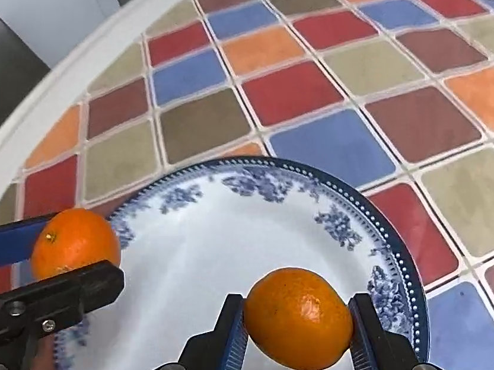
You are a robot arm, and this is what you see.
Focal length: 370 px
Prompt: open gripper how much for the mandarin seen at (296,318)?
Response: Around 3.4 centimeters

